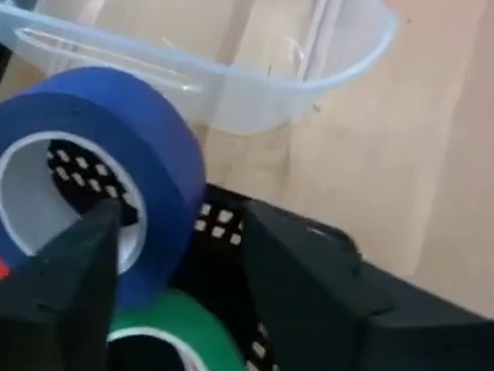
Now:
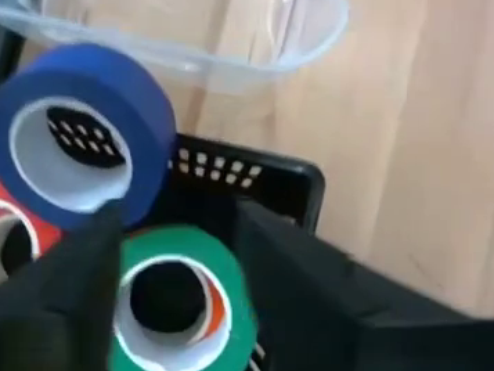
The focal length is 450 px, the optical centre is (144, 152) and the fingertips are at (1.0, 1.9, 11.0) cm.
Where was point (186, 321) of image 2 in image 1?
out of view
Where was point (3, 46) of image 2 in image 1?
out of view
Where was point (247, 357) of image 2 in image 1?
out of view
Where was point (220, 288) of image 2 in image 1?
out of view
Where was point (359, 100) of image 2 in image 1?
[389, 150]
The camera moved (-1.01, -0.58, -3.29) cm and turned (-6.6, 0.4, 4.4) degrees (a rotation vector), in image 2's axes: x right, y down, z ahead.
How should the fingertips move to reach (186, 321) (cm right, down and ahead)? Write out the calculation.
Same point in image 1: out of view, so can't triangulate
Estimated depth ≈ 19.0 cm
Right of the camera = (x − centre x) × depth / focal length = (186 − 144) × 19.0 / 450 = 1.8 cm
Down from the camera = (y − centre y) × depth / focal length = (321 − 152) × 19.0 / 450 = 7.1 cm
From the fingertips = (right, down, depth) − fingertips = (1.8, 7.1, 19.0) − (1.0, 1.9, 11.0) = (0.8, 5.2, 8.0) cm
Is that point where the fingertips would close? no
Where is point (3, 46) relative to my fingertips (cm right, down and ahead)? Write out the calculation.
Same point in image 1: out of view, so can't triangulate
Estimated depth ≈ 21.3 cm
Right of the camera = (x − centre x) × depth / focal length = (3 − 144) × 21.3 / 450 = -6.7 cm
Down from the camera = (y − centre y) × depth / focal length = (46 − 152) × 21.3 / 450 = -5.0 cm
From the fingertips = (right, down, depth) − fingertips = (-6.7, -5.0, 21.3) − (1.0, 1.9, 11.0) = (-7.7, -6.9, 10.3) cm
Is that point where the fingertips would close? no
